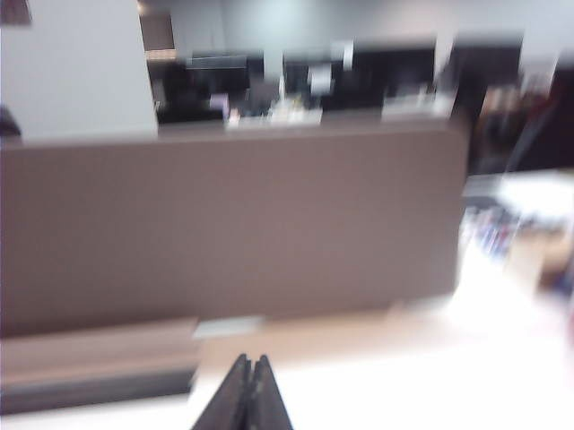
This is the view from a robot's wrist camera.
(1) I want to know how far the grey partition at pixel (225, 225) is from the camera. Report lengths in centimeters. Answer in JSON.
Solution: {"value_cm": 59.8}
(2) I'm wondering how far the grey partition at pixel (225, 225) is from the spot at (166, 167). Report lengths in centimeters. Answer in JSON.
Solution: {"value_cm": 11.7}
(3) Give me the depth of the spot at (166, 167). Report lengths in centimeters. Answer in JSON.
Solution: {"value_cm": 55.5}
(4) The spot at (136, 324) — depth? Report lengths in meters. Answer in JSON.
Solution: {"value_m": 0.647}
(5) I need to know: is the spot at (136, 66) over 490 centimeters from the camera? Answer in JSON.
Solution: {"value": false}
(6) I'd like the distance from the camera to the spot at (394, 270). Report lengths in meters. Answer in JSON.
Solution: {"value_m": 0.655}
